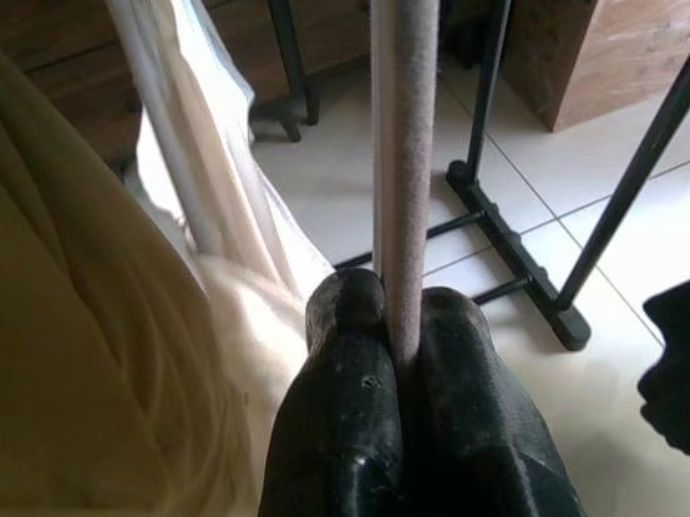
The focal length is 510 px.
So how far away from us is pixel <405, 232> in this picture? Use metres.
0.063
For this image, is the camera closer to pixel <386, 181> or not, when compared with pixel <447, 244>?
Yes
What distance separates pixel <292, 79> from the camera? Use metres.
0.901
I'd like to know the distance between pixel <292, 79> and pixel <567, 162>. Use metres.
0.547
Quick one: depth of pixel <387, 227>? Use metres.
0.064
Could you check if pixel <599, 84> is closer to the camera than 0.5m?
No
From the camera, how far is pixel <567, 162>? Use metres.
0.974
